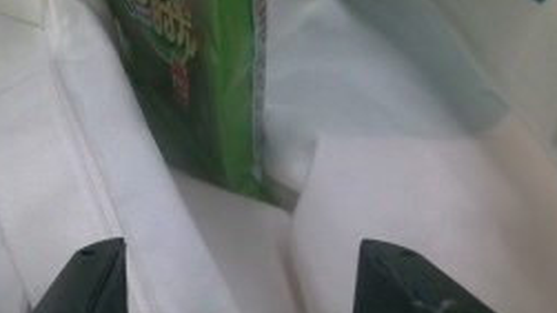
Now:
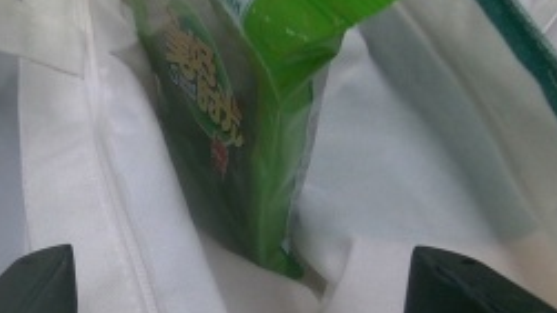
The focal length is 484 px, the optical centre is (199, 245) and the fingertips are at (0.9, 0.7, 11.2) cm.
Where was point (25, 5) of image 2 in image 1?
out of view
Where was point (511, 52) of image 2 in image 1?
out of view
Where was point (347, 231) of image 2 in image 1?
[311, 132]
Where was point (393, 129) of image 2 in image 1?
[357, 53]
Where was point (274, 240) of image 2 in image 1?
[242, 167]
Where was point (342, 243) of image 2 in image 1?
[307, 145]
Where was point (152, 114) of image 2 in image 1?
[114, 57]
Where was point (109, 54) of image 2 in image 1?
out of view
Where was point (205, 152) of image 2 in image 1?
[167, 83]
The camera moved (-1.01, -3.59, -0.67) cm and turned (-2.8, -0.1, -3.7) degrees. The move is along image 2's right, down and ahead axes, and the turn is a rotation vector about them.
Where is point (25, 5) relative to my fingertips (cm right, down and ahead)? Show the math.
In image 1: out of view, so can't triangulate
Depth: about 20.5 cm
Right of the camera = (x - centre x) * depth / focal length = (25 - 199) * 20.5 / 484 = -7.4 cm
Down from the camera = (y - centre y) * depth / focal length = (5 - 245) * 20.5 / 484 = -10.2 cm
From the fingertips = (right, down, depth) - fingertips = (-7.4, -10.2, 20.5) - (0.9, 0.7, 11.2) = (-8.3, -10.9, 9.3) cm
Would the fingertips close on that exact spot? no
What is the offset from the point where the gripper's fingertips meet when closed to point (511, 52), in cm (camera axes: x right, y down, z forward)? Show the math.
In image 1: out of view, so can't triangulate
Depth: about 14.0 cm
Right of the camera = (x - centre x) * depth / focal length = (511 - 199) * 14.0 / 484 = 9.0 cm
Down from the camera = (y - centre y) * depth / focal length = (52 - 245) * 14.0 / 484 = -5.6 cm
From the fingertips = (right, down, depth) - fingertips = (9.0, -5.6, 14.0) - (0.9, 0.7, 11.2) = (8.1, -6.3, 2.8) cm
Would the fingertips close on that exact spot? no
